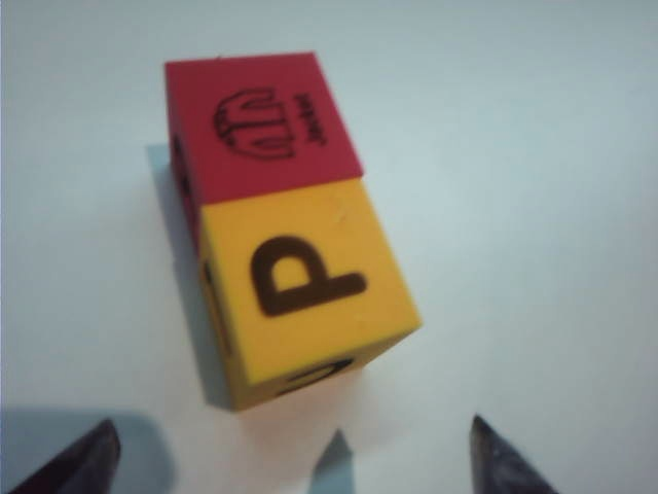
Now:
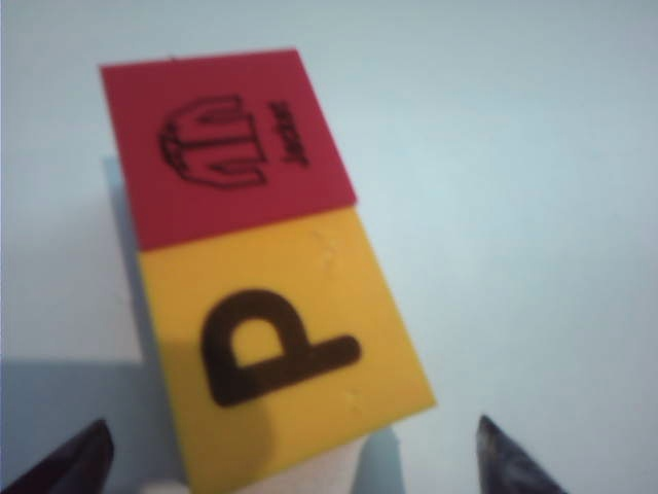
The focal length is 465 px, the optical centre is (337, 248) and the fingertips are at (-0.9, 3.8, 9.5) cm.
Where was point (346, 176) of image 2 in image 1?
[355, 153]
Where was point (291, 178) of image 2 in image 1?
[313, 153]
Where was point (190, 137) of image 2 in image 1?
[237, 119]
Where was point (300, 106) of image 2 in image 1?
[318, 98]
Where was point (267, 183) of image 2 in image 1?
[295, 157]
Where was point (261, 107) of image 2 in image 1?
[289, 98]
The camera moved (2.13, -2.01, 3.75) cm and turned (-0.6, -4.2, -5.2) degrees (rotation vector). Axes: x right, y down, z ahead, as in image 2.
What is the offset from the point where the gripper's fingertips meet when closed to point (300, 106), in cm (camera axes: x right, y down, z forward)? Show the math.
In image 1: (318, 98)
Lens distortion: small
Corrected for the turn = (318, 98) rotated by (0.6, 4.2, 5.2) degrees = (366, 93)
Parallax in x = 366 - 300 = 66 px
Pixels from centre = 366 - 337 = 29 px
Depth = (focal length * move right - pixels from centre * move ahead) / parallax = (465 * 2.13 - 29 * 3.75) / 66 = (990.45 - 108.75) / 66 = 881.7 / 66 = 13.4 cm
Right of the camera = (x - centre x) * depth / focal length = (300 - 337) * 13.4 / 465 = -1.1 cm
Down from the camera = (y - centre y) * depth / focal length = (106 - 248) * 13.4 / 465 = -4.1 cm
From the fingertips = (right, down, depth) - fingertips = (-1.1, -4.1, 13.4) - (-0.9, 3.8, 9.5) = (-0.2, -7.9, 3.9) cm
If I closed now, would that point be between the fingertips? no
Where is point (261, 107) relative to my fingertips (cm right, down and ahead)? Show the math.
In image 1: (289, 98)
Lens distortion: small
Corrected for the turn = (289, 98) rotated by (0.6, 4.2, 5.2) degrees = (337, 91)
Parallax in x = 337 - 261 = 76 px
Pixels from centre = 337 - 337 = 0 px
Depth = (focal length * move right - pixels from centre * move ahead) / parallax = (465 * 2.13 - 0 * 3.75) / 76 = (990.45 - 0) / 76 = 990.45 / 76 = 13.0 cm
Right of the camera = (x - centre x) * depth / focal length = (261 - 337) * 13.0 / 465 = -2.1 cm
Down from the camera = (y - centre y) * depth / focal length = (107 - 248) * 13.0 / 465 = -3.9 cm
From the fingertips = (right, down, depth) - fingertips = (-2.1, -3.9, 13.0) - (-0.9, 3.8, 9.5) = (-1.2, -7.7, 3.5) cm
If I closed now, would that point be between the fingertips? no
